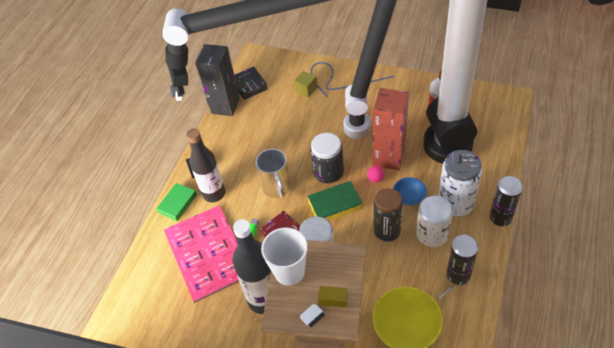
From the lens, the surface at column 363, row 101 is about 1.54 metres away.
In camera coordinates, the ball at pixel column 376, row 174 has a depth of 1.53 metres.
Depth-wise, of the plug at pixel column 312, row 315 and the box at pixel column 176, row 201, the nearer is the plug.
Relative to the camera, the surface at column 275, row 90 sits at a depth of 1.78 metres.
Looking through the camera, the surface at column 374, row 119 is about 1.45 metres away.
